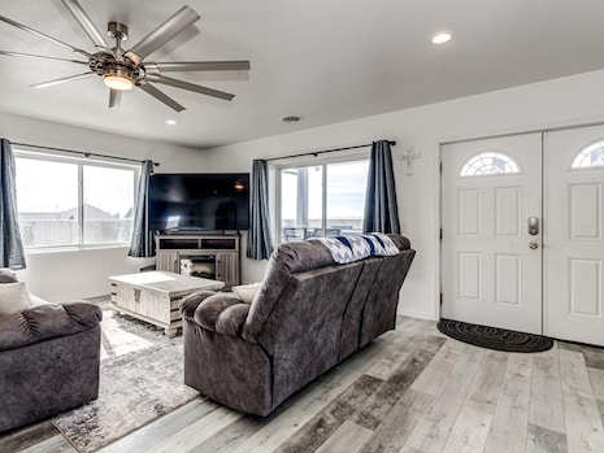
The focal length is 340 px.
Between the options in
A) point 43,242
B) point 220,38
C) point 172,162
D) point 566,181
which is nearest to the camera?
point 220,38

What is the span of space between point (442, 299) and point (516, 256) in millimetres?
836

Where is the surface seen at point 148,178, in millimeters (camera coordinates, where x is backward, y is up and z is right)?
(-5088, 745, -2396)

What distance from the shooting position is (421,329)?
353 cm

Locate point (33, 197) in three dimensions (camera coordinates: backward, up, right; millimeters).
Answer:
(-4138, 369, -3491)

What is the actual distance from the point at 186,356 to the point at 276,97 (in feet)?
8.47

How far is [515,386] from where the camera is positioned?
2383mm

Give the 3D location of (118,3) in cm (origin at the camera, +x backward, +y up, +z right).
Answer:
(-188, 129, -106)

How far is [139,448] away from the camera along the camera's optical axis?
1.62 meters

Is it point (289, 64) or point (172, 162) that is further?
point (172, 162)

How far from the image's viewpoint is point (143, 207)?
198 inches

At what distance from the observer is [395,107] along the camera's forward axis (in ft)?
12.6

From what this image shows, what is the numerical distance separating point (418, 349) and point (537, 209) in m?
1.75

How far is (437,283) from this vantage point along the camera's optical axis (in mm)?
3766

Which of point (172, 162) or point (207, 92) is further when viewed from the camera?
point (172, 162)

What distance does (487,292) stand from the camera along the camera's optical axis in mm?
3602

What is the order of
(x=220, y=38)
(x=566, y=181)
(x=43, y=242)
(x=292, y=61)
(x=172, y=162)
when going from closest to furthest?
(x=220, y=38)
(x=292, y=61)
(x=566, y=181)
(x=43, y=242)
(x=172, y=162)

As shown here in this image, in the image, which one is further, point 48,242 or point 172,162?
point 172,162

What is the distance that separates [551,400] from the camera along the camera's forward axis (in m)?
2.21

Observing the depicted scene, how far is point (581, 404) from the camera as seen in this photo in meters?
2.17

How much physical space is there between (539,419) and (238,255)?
404 centimetres

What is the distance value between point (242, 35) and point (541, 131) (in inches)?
112

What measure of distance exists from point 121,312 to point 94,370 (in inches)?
70.4
